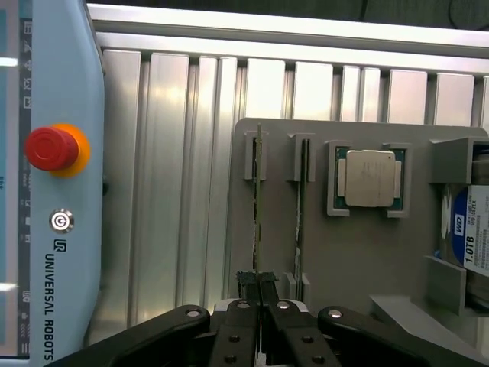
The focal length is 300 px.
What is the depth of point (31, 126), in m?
0.21
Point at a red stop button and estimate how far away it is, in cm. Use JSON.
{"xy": [51, 148], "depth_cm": 18.9}
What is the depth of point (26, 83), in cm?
20.8
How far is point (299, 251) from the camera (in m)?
0.24
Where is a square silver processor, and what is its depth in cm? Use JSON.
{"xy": [370, 168], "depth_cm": 22.9}
